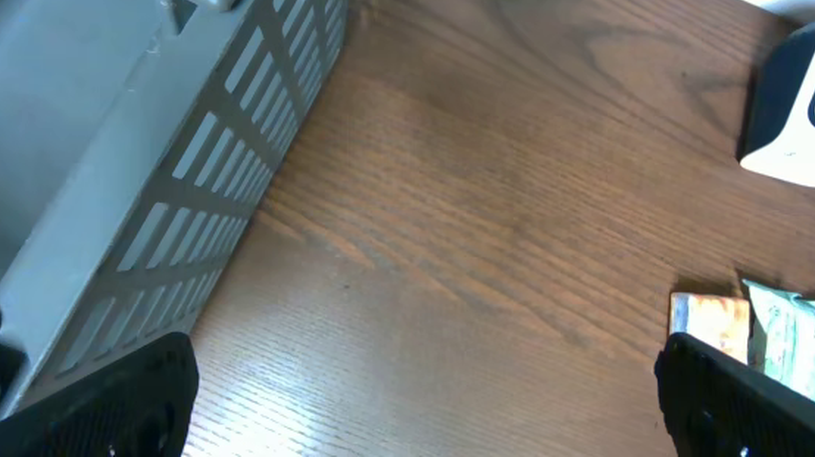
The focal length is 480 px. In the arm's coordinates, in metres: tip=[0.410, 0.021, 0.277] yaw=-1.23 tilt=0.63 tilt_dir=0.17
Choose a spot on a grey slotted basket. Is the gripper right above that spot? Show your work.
Grey slotted basket: at (149, 227)
Spot straight below the gripper: (377, 295)
Error right in the picture ≈ -0.084 m
Error up in the picture ≈ 0.032 m
Picture right, in the arm's axes = (cos(yaw), sin(yaw)) = (cos(-1.23), sin(-1.23)) = (0.334, -0.942)
Picture up, in the arm's axes = (-sin(yaw), cos(yaw)) = (0.942, 0.334)
Move = error right × picture right + error up × picture up = -0.084 × (0.334, -0.942) + 0.032 × (0.942, 0.334) = (0.002, 0.090) m
Target = tip + move = (0.410, 0.021) + (0.002, 0.090) = (0.412, 0.111) m
Distance to move = √(0.002² + 0.090²) = 0.090 m
Lined up (within 0.02 m)? 0.090 ≥ 0.02, so no
